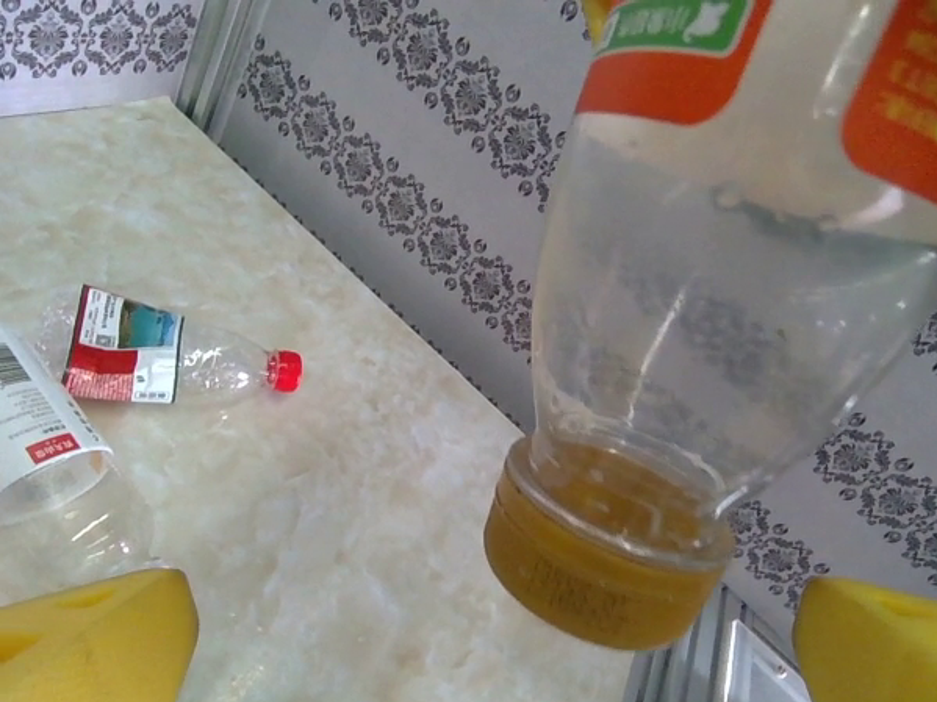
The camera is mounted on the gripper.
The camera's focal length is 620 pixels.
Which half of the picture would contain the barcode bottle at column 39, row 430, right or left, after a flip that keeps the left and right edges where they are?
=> Left.
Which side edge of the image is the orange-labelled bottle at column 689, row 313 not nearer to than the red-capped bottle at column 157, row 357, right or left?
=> Left.
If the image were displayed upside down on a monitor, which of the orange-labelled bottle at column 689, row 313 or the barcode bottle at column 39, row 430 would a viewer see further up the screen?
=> The barcode bottle.
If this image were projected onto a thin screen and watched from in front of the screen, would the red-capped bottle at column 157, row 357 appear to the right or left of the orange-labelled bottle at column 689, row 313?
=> Left.
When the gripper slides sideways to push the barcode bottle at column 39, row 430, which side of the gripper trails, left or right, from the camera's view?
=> Right.
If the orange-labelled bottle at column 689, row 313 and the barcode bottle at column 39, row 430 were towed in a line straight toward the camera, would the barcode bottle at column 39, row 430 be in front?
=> No.
